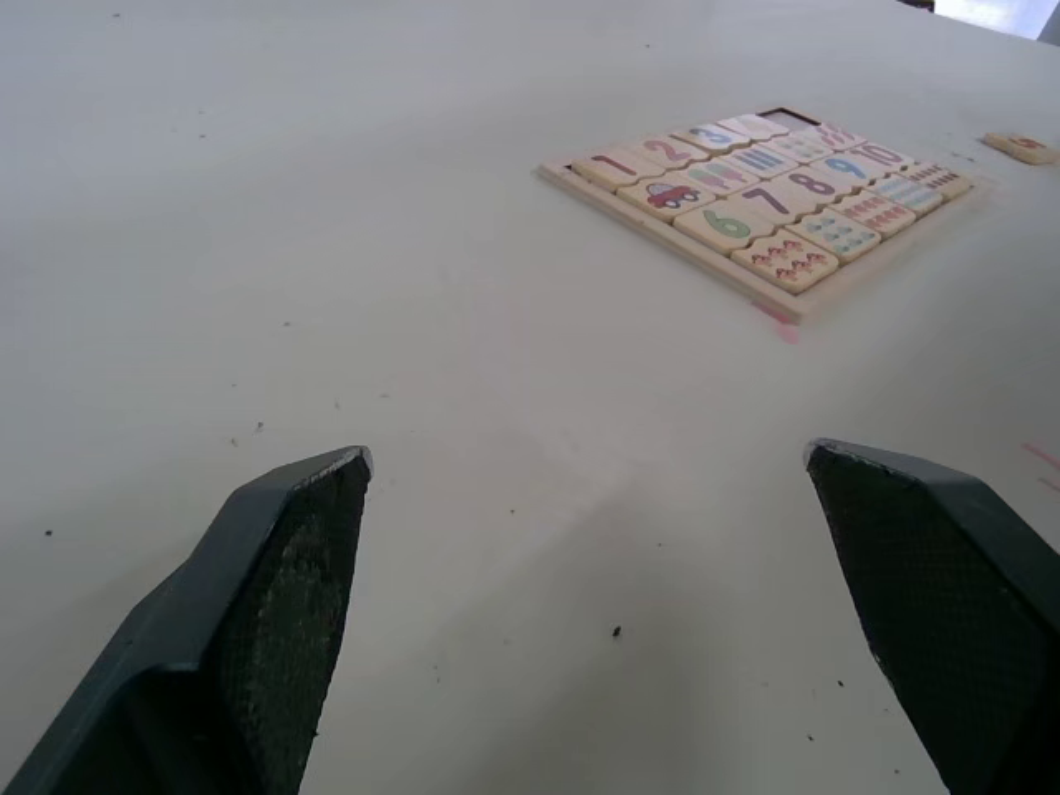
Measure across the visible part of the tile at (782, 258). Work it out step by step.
Physical span ≈ 2.8 cm
Edge pixels: (752, 242), (820, 279)
Span in pixels = √((820 - 752)² + (279 - 242)²) = 77 px
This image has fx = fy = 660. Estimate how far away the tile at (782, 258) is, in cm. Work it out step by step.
Distance = focal length × physical span / span in pixels = 660 × 2.8 / 77 = 24.0 cm
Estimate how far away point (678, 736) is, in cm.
10.9
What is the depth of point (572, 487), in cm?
15.0
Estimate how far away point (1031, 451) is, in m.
0.18
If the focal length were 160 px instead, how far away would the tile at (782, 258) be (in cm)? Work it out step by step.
Distance = focal length × physical span / span in pixels = 160 × 2.8 / 77 = 5.8 cm
